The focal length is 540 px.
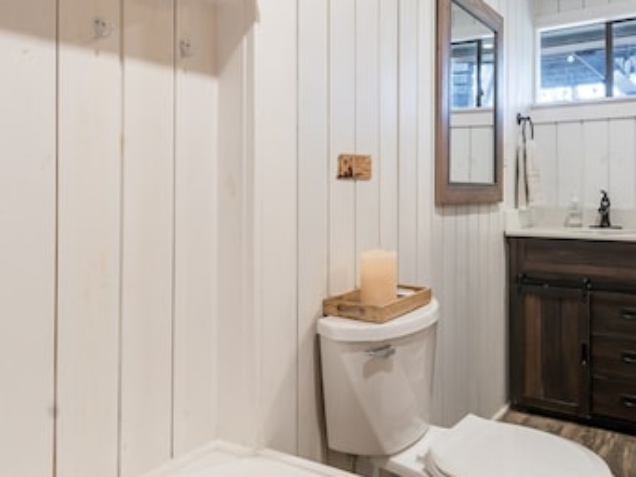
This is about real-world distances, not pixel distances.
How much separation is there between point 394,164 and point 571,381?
5.32 feet

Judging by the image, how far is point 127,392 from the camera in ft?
3.81

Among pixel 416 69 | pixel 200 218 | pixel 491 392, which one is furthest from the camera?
pixel 491 392

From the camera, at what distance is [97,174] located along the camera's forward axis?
1.08 meters

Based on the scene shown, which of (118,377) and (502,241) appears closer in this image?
(118,377)

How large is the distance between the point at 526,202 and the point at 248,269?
7.04ft

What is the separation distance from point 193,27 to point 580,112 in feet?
8.24

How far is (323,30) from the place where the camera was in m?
1.48

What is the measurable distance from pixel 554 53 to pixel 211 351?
2.85 m

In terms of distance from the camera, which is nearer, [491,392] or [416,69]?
[416,69]

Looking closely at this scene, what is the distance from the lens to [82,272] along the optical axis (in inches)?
42.0

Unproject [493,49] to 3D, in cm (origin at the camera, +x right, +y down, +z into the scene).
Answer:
(86, -93, 252)

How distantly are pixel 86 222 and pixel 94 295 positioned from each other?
0.46 feet

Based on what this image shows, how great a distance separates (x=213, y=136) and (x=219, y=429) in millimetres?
693

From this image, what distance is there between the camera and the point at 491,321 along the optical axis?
2654mm

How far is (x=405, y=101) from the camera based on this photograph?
6.12ft

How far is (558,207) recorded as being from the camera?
3.11 meters

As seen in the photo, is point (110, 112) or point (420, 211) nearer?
point (110, 112)

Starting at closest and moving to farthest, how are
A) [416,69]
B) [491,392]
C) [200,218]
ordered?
[200,218]
[416,69]
[491,392]

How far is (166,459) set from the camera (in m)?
1.25

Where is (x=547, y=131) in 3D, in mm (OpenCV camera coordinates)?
(1380, -646, 3092)

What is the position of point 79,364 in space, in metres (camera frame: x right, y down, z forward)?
(-0.43, 0.23, 1.07)

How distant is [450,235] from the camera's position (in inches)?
86.7
